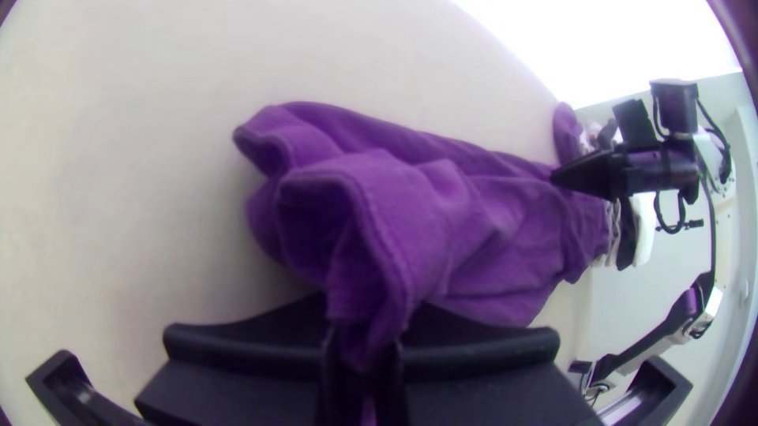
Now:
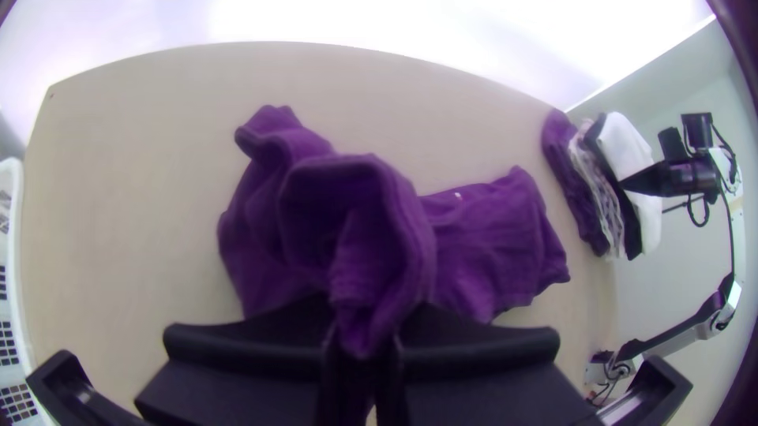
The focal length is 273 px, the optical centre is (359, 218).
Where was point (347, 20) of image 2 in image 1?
out of view
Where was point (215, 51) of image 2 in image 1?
out of view
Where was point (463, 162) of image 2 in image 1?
[495, 119]
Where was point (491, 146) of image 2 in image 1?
[517, 113]
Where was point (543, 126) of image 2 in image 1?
[554, 115]
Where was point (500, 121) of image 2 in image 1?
[522, 92]
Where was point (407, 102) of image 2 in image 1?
[440, 31]
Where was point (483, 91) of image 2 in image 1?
[507, 56]
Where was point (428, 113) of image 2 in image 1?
[461, 51]
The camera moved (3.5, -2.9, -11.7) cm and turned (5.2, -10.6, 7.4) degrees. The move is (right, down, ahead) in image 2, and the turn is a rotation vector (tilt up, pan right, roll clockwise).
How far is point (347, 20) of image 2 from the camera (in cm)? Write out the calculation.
Match in image 1: out of view, so can't triangulate
Depth by eye ≈ 39.7 cm
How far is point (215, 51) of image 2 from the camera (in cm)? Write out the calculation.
Match in image 1: out of view, so can't triangulate
Depth by eye ≈ 25.8 cm
